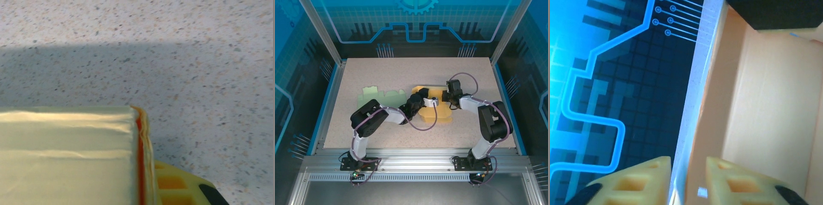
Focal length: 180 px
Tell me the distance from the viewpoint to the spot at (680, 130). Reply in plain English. It's roughly 49.0 centimeters from the lens.
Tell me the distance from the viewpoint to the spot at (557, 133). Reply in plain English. It's roughly 41.2 centimeters from the lens.
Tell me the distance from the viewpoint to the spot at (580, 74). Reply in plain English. It's roughly 43.0 centimeters from the lens.
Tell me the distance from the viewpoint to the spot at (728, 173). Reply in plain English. It's roughly 7.2 centimeters from the lens.
